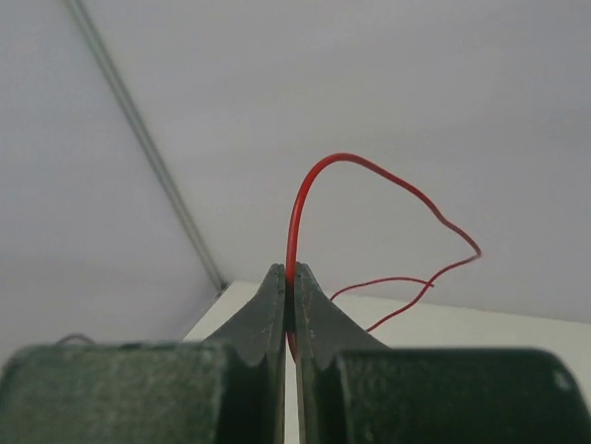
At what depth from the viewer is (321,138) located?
2.465 feet

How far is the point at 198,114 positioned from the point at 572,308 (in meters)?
0.841

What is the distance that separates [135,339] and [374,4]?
3.046 feet

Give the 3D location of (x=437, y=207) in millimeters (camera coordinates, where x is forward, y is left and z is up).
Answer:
(722, -262, 28)

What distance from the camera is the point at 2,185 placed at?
0.726 m

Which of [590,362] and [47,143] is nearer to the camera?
[590,362]

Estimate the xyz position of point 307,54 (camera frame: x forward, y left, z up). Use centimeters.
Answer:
(66.5, -2.0, 28.7)

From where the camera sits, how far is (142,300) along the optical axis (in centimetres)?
101.3

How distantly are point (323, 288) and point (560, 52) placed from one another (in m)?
0.693

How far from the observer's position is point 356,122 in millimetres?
698

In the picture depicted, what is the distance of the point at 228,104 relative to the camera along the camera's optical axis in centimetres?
80.7

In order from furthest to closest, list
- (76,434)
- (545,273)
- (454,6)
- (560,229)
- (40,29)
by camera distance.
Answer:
(40,29), (545,273), (560,229), (454,6), (76,434)

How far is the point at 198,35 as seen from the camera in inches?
29.23

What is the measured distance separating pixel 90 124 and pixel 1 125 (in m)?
0.176

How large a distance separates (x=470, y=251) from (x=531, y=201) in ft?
0.494

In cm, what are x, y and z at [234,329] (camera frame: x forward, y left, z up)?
(8.5, 1.4, -2.4)

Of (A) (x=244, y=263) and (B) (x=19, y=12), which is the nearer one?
(B) (x=19, y=12)

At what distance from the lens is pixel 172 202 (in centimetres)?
106.9

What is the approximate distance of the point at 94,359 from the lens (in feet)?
0.108

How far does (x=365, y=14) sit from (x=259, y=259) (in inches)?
26.08

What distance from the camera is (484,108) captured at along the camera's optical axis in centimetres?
58.9

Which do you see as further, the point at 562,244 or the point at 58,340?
the point at 58,340

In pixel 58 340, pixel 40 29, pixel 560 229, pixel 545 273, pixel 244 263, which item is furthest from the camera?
pixel 244 263
